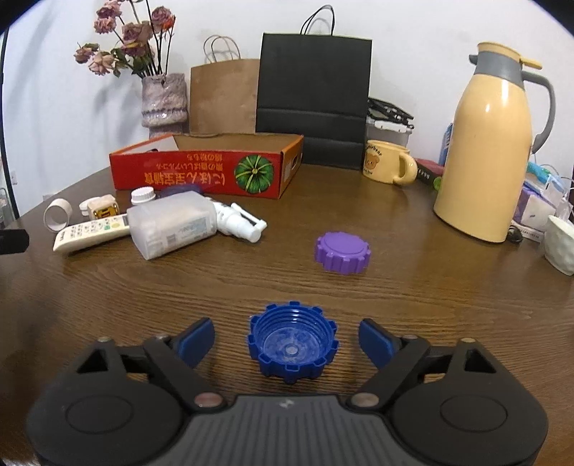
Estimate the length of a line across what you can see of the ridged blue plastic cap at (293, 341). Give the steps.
True size ≈ 5.1 cm
Opposite edges: (249, 348), (336, 336)
Apparent size = √((336 - 249)² + (348 - 336)²) = 88 px
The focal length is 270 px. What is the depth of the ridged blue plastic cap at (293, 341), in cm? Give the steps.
Distance = focal length × true size / apparent size = 270 × 5.1 / 88 = 15.6 cm
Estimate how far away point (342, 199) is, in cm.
40.6
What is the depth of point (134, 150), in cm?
44.2
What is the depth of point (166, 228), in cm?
23.2
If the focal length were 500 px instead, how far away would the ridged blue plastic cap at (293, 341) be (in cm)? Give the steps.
Distance = focal length × true size / apparent size = 500 × 5.1 / 88 = 29.0 cm
